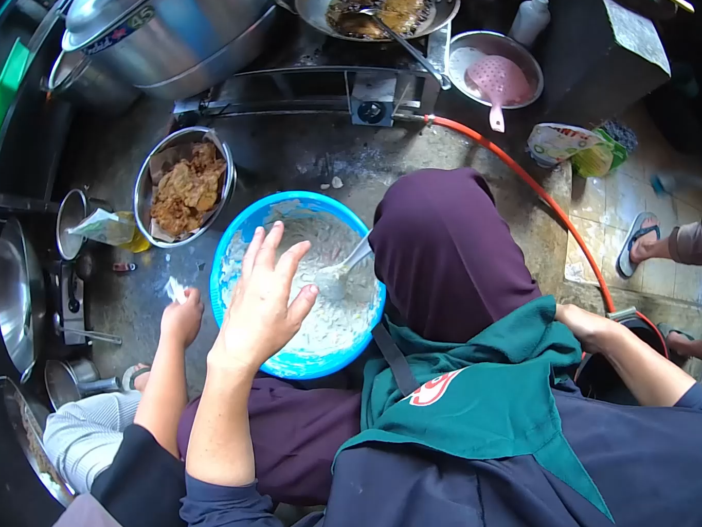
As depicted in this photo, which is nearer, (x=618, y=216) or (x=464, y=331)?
(x=464, y=331)

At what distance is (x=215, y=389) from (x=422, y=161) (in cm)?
65.3

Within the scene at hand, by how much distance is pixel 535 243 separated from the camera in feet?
2.242

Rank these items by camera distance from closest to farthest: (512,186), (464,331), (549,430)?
1. (549,430)
2. (464,331)
3. (512,186)

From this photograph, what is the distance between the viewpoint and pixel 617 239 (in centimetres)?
73.6

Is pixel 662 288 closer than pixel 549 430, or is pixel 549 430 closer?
pixel 549 430

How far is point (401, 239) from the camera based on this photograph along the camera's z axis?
0.307 metres

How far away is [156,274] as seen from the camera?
0.810 meters

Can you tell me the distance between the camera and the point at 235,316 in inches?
11.50

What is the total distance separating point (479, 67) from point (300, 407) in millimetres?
827

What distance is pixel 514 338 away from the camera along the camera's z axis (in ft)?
0.969

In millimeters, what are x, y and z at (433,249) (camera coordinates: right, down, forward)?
(77, -13, 290)

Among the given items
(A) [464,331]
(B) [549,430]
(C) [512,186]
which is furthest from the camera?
(C) [512,186]

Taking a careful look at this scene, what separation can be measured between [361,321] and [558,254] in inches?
21.05

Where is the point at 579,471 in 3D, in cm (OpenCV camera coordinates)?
(13.0, 12.2, 11.8)

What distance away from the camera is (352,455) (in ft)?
0.692

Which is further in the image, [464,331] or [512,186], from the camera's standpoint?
[512,186]

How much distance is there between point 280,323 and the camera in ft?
0.991

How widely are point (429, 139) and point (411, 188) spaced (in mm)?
501

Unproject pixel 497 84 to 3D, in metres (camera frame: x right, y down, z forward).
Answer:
(0.331, -0.443, 0.616)

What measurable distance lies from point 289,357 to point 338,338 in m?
0.096

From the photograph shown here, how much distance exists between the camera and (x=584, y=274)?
2.430 ft

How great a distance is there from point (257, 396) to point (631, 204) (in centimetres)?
117.4
